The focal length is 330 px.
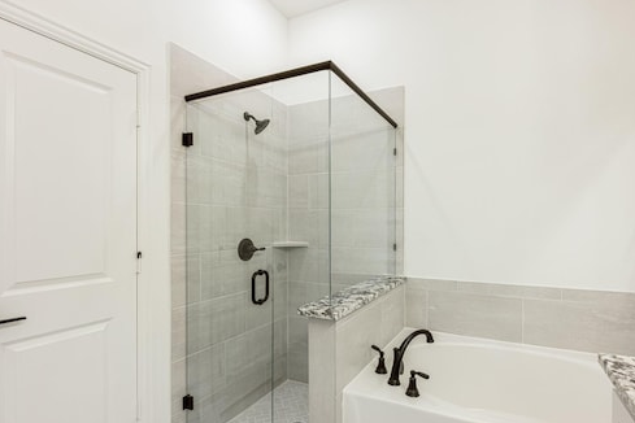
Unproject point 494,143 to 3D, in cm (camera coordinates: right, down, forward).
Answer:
(113, -43, 202)

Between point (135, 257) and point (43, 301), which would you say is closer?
point (43, 301)

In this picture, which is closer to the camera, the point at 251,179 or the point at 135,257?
the point at 135,257

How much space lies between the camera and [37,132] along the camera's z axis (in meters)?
1.46

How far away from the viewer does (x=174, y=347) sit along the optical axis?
1915 millimetres

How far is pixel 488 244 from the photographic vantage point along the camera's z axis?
6.65 ft

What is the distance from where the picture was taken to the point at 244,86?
196 cm

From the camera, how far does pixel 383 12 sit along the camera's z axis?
8.02 feet

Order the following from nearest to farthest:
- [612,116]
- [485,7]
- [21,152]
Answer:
[21,152] < [612,116] < [485,7]

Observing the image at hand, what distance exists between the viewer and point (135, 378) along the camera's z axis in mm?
1737

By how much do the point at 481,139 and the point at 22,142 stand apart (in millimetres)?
2285

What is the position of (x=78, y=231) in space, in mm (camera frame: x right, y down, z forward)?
(-1029, 93, 1563)

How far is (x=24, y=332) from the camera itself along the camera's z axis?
1.40 meters

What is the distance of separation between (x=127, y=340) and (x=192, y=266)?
480 millimetres

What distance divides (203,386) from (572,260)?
7.59 feet

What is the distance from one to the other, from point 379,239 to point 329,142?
79 centimetres

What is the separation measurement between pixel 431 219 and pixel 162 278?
1.68 m

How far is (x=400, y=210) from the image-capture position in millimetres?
2337

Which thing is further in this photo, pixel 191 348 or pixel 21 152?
pixel 191 348

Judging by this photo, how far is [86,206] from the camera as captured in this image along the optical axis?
1585 mm

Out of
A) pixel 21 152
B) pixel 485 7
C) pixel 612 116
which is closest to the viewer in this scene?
pixel 21 152

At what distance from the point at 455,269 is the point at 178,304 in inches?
67.5

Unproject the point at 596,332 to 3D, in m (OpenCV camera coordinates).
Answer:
(1.61, 0.70, 1.73)
